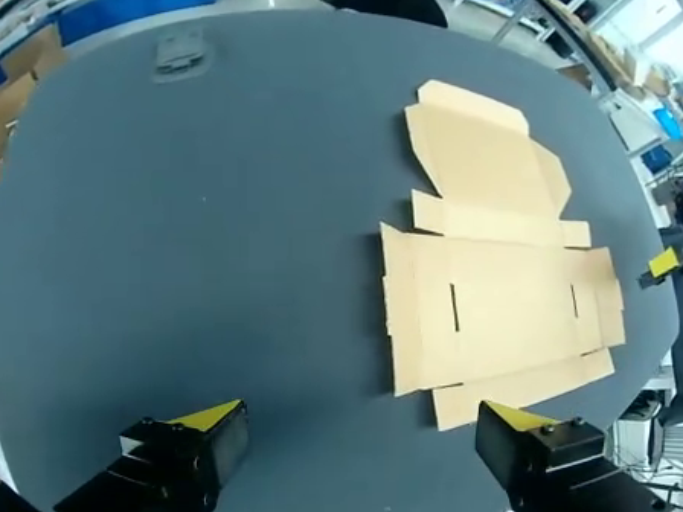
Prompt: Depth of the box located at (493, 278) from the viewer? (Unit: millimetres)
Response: About 300 millimetres.

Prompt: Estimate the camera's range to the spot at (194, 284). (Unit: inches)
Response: Depth: 9 inches.

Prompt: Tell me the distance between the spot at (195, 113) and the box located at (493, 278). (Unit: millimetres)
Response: Just about 348 millimetres.

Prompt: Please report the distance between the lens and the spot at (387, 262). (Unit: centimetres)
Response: Approximately 27 centimetres.

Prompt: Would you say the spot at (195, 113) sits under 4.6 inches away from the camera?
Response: No

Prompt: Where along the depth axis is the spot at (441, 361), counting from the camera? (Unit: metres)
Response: Its depth is about 0.26 metres.

